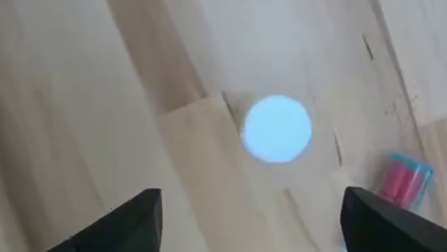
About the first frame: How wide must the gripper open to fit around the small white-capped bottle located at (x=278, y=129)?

Approx. 3 cm

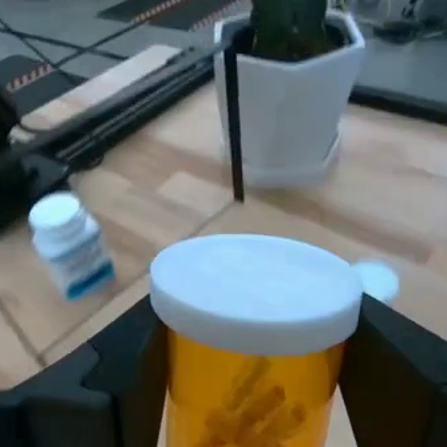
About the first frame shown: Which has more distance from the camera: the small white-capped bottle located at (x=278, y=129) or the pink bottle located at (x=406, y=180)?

The pink bottle

